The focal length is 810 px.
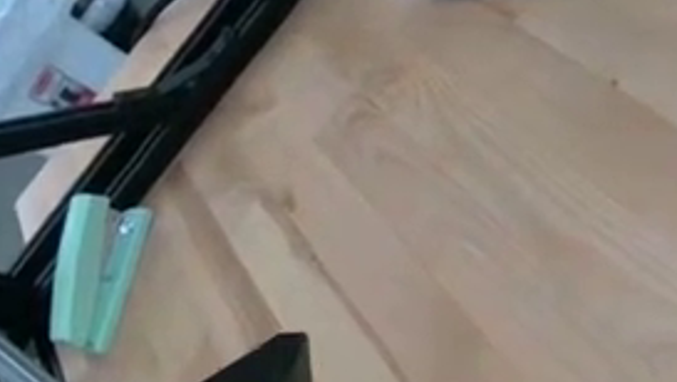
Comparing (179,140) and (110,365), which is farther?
(179,140)

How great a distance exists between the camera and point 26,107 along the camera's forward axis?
86.17 inches

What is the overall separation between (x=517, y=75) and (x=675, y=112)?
104mm

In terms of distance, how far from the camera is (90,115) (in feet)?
2.082

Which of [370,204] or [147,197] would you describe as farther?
[147,197]

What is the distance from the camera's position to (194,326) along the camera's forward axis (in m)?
0.562

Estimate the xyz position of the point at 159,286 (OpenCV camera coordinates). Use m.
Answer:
(-0.131, 0.072, 0.613)

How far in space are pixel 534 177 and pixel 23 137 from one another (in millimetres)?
387

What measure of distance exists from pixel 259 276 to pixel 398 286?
0.122 m

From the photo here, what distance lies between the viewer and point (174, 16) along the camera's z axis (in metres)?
0.762

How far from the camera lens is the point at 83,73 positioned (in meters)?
2.241

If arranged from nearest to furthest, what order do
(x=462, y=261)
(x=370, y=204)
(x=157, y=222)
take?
(x=462, y=261) → (x=370, y=204) → (x=157, y=222)

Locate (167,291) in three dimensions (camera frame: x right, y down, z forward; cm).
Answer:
(-12.4, 7.4, 60.2)

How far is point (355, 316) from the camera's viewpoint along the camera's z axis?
46.6 centimetres

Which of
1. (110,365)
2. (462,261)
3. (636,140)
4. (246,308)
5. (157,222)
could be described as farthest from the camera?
(157,222)

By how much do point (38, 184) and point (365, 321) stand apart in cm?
47.6

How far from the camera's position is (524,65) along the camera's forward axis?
1.505 feet

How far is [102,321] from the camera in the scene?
62.2cm

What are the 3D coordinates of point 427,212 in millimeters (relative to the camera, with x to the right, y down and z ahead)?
(52, 12, 462)

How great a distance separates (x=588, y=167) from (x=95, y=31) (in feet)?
7.808

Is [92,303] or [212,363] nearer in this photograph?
[212,363]

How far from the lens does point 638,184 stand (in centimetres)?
37.7

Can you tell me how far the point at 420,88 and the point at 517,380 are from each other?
8.23 inches
